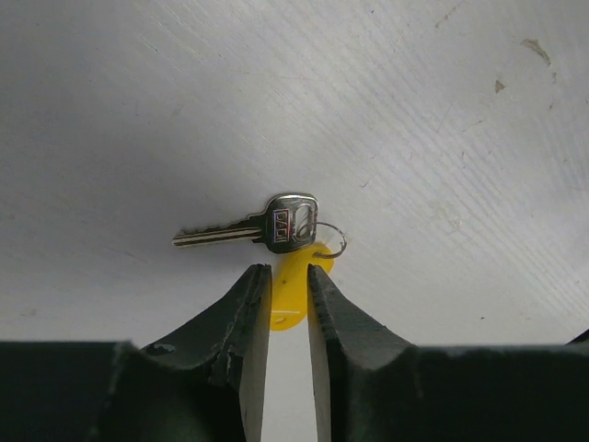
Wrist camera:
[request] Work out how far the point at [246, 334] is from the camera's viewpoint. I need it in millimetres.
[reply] 82 mm.
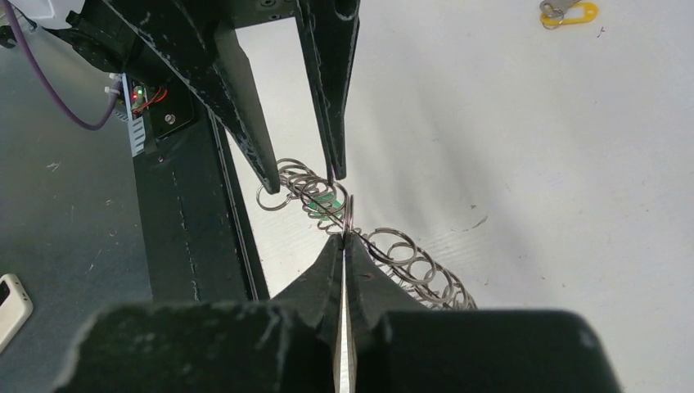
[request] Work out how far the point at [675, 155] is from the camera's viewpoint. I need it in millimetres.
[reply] 295 mm.
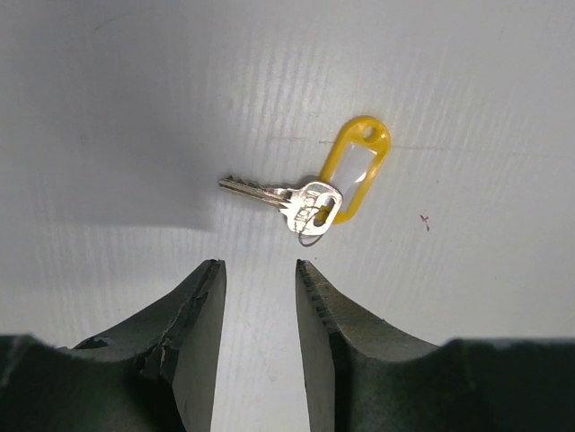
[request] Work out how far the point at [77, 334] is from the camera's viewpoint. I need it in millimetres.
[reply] 174 mm.
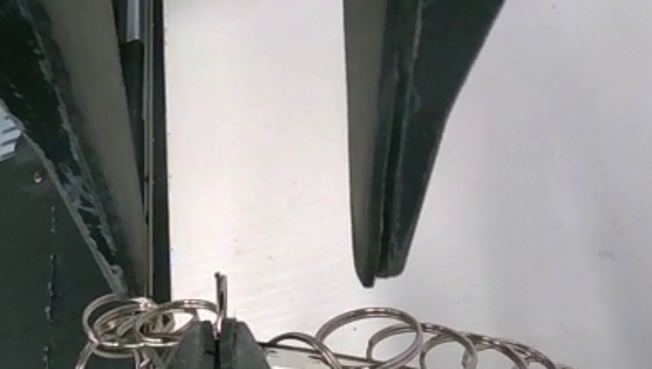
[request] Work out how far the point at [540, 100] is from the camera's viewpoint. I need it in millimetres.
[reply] 390 mm.
